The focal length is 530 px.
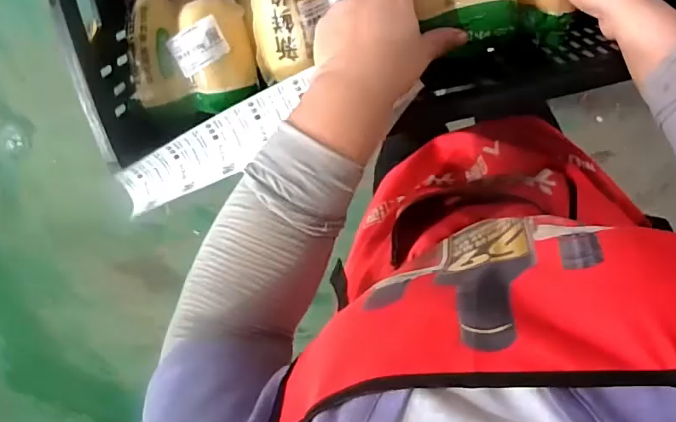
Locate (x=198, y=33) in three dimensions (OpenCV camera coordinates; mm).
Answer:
(-133, -159, 457)

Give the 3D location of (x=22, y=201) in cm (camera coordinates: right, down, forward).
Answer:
(-100.6, 1.9, 146.2)

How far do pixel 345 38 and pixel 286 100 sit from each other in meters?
0.09

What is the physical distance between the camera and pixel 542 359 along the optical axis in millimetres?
203

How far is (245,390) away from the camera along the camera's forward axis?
11.49 inches

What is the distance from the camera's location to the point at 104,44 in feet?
1.50

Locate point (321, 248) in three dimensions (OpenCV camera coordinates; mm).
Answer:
(-12, 26, 366)

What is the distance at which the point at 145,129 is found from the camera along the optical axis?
1.663 ft

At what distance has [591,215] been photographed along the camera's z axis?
17.37 inches

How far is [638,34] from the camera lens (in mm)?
330

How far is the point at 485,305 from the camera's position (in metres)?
0.24

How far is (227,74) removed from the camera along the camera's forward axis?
477 millimetres

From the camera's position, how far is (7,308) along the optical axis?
1.65 meters

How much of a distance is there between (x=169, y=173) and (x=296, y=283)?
0.589 feet
